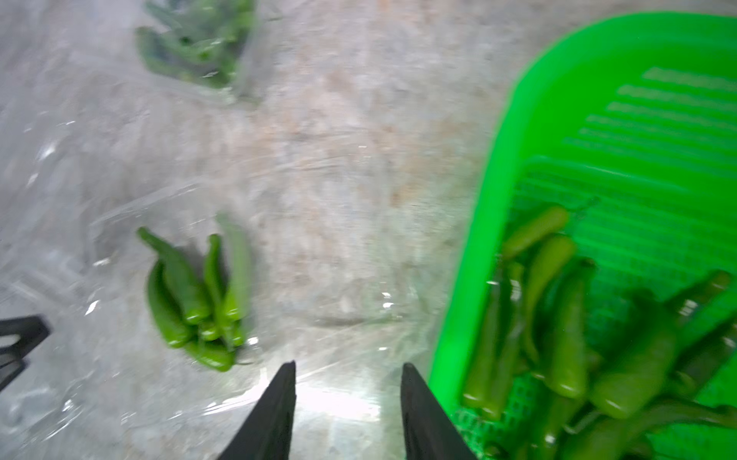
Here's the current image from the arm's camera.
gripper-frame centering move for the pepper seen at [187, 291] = 156mm to the left; 66mm down.
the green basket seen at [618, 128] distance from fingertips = 232mm.
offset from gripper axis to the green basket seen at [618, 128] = 181mm to the right; 67mm up.
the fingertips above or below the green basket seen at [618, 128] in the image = Below.
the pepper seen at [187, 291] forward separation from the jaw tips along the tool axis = 126mm.
